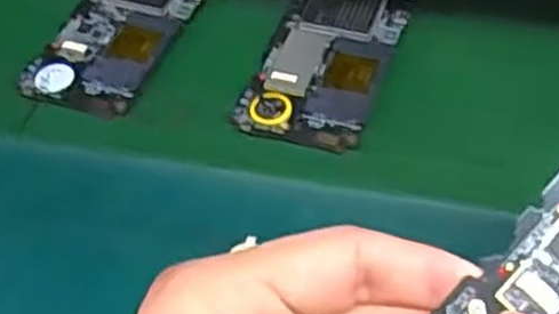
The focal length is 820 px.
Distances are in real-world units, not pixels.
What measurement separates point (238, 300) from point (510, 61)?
0.776 ft

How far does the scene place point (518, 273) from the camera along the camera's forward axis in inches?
8.91

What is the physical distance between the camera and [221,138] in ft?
1.293

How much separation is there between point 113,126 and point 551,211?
23.8 centimetres

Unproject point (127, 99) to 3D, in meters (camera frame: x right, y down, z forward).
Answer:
(-0.076, -0.029, 0.416)

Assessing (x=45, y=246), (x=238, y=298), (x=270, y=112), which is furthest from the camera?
(x=270, y=112)

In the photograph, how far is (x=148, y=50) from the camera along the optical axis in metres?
0.433

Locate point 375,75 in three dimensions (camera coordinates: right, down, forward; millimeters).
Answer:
(47, -40, 404)

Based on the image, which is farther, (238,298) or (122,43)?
(122,43)

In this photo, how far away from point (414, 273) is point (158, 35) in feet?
0.838

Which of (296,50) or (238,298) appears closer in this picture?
(238,298)

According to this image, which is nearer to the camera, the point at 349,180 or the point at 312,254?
the point at 312,254

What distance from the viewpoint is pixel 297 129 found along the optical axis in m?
0.394

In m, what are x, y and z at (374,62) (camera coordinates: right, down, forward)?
(0.047, -0.047, 0.410)

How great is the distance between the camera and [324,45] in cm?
42.3

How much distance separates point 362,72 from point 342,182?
0.063 metres

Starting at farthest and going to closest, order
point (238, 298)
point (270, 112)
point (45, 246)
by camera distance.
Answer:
point (270, 112) → point (45, 246) → point (238, 298)

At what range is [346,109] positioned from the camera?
395 mm

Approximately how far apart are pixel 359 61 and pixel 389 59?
15 millimetres

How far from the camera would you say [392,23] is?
16.94 inches

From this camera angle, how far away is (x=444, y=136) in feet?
1.232

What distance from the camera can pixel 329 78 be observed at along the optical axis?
0.408 metres

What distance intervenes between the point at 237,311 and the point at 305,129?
0.195 meters
